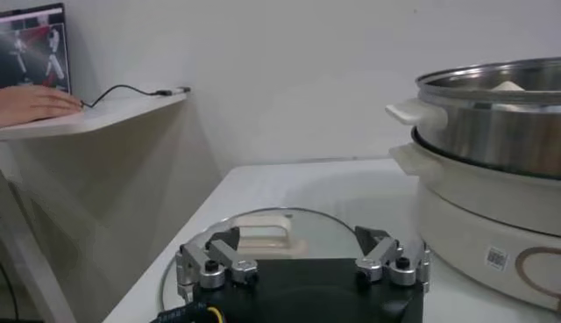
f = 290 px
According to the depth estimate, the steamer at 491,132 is 261 mm from the camera.
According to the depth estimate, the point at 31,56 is 747 mm from the camera.
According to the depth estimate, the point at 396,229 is 445 mm from the camera.
